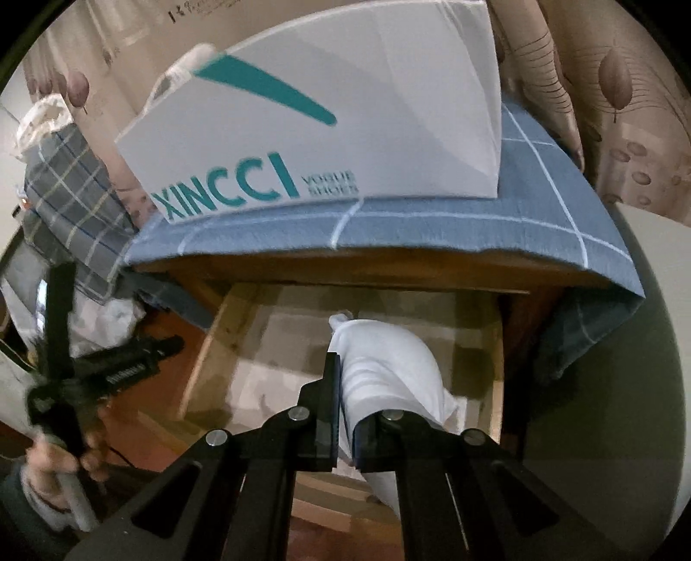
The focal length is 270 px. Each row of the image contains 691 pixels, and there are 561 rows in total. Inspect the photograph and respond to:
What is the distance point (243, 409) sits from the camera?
33.2cm

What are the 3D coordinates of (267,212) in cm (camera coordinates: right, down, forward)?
(-5.3, -5.5, 17.1)

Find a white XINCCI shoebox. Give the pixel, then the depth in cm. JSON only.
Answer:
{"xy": [346, 130], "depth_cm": 11.8}

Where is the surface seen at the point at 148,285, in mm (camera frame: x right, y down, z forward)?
(-271, -10, 297)

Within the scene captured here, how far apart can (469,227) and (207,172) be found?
17.6cm

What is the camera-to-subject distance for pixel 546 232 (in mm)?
99

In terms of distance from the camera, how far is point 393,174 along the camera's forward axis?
13.4 cm

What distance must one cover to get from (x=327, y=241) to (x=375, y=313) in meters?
0.248

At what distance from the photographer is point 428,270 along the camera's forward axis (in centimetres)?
14.0

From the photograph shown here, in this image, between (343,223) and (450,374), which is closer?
(343,223)

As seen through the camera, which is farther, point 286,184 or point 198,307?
point 198,307

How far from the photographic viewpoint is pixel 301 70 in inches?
3.60

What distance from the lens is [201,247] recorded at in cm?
16.5

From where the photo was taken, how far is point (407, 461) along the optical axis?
5.7cm

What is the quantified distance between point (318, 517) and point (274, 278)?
205 mm

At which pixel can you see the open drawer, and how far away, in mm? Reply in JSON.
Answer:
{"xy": [216, 341], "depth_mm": 340}

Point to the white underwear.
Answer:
[389, 371]

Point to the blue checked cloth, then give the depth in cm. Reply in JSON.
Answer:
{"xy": [432, 225], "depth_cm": 12.0}

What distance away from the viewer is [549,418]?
0.250 metres

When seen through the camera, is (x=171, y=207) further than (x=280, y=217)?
Yes

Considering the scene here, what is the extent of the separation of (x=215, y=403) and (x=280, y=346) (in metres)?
0.132
